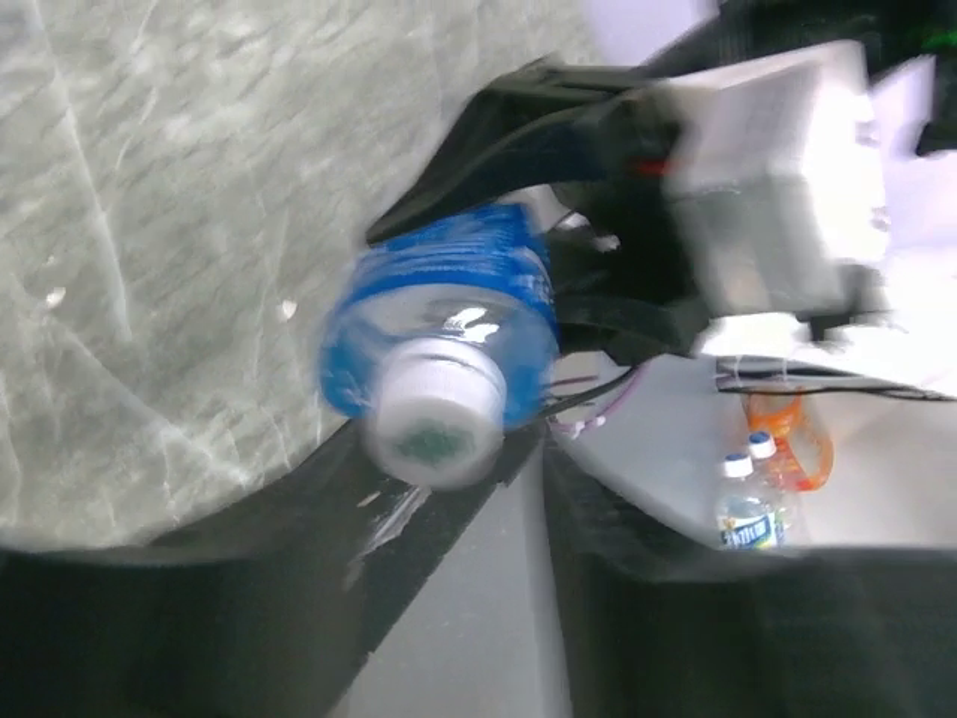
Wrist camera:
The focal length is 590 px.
(1) In cm, how far is the bottle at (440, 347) from the fingertips along x, y and z, given camera axes x right, y down, z forward? Positive values mean it lies in that axis's positive direction from the fingertips.
Solution: [-0.3, -2.1, -1.1]
